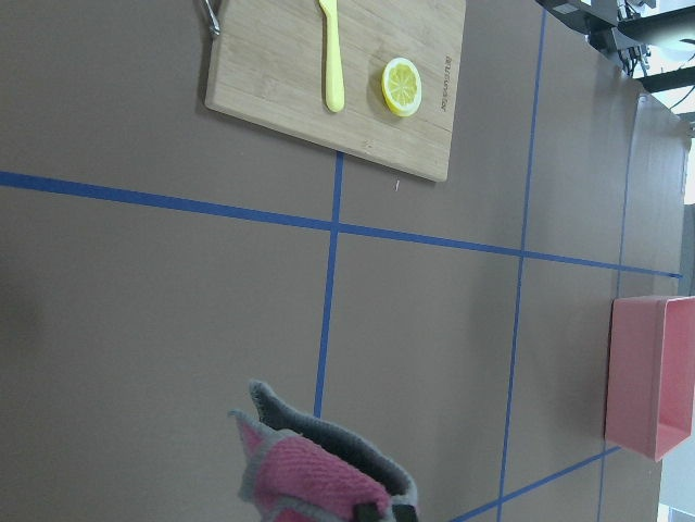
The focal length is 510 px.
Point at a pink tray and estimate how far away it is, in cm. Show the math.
Pixel: (653, 332)
Endpoints: (647, 455), (656, 296)
Size in the image = √((656 − 647)² + (455 − 296)²) = 159 px
Actual size ≈ 31.4 cm
Depth = focal length × actual size / size in the image = 510 × 31.4 / 159 = 100.7 cm
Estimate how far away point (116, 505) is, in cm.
41.2
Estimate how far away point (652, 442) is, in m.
0.983
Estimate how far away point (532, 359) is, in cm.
84.8
